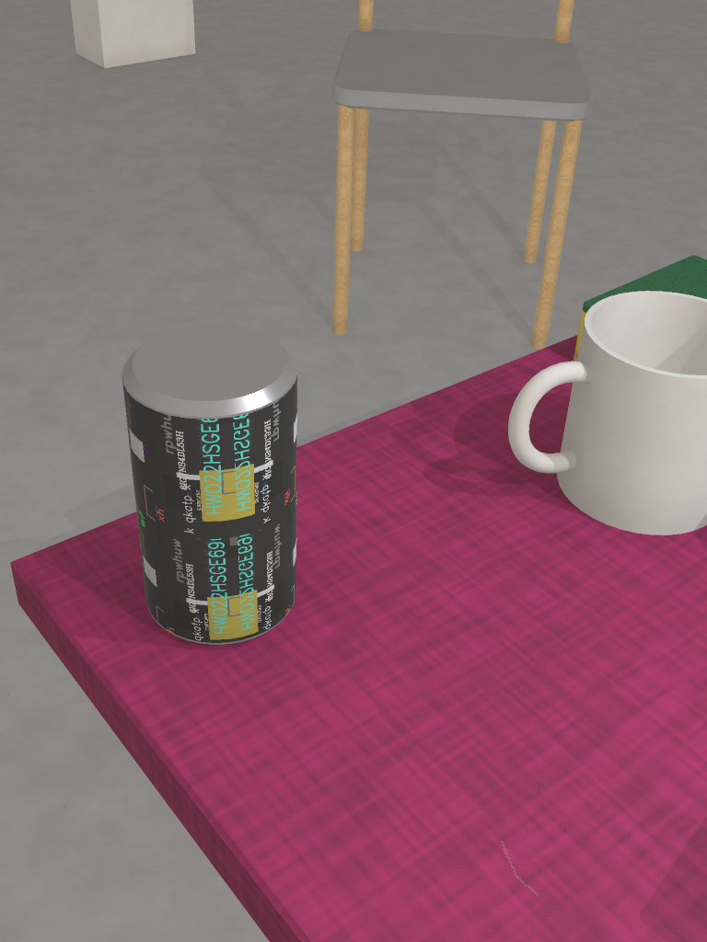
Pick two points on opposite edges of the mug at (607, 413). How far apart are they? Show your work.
Real size ≈ 11.2 cm
Endpoints: (607, 297), (607, 523)
Size in the image = 523 − 297 = 226 px
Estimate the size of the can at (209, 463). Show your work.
Real size ≈ 13.2 cm
Endpoints: (209, 324), (209, 643)
Size in the image = 643 − 324 = 319 px
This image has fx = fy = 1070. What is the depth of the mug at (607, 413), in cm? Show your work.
Depth = focal length × real size ÷ size in the image = 1070 × 11.2 ÷ 226 = 53.0 cm
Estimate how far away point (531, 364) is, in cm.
65.3
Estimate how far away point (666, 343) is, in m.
0.55
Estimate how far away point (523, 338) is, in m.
2.05
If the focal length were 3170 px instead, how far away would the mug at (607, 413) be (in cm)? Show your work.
Depth = focal length × real size ÷ size in the image = 3170 × 11.2 ÷ 226 = 157.1 cm
